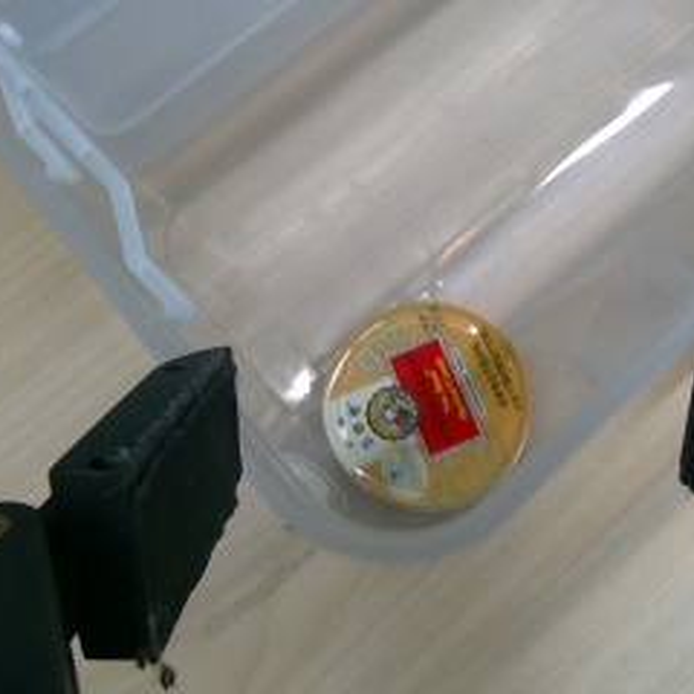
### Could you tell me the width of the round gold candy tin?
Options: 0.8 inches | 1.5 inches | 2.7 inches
2.7 inches

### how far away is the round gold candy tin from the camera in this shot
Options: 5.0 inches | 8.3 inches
8.3 inches

